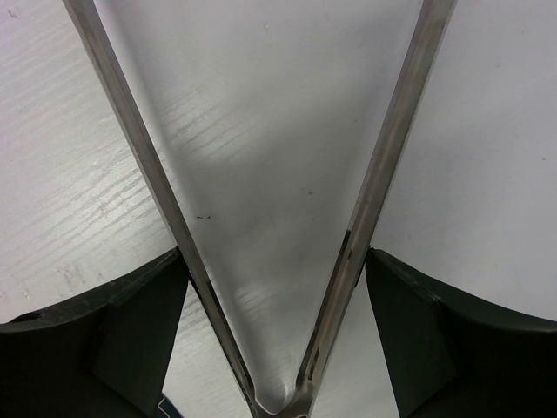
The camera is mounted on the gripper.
Prompt: How far is pixel (302, 93) from where the picture was taken, in centimetres?
Response: 13.8 centimetres.

Prompt: Range to pixel (17, 282), in centimetres?
Response: 15.0 centimetres.

Prompt: Has pixel (492, 180) got more than 19 centimetres of space between it and the camera?
Response: No.

Prompt: Say which is more distant from the camera: pixel (479, 134) or pixel (158, 361).
Response: Pixel (479, 134).

Prompt: camera to pixel (434, 115) distance pls
[centimetres]
Response: 14.4 centimetres.

Prompt: In the actual world, pixel (466, 167) is how far from pixel (434, 115), in centimetres?
Response: 2.8 centimetres.

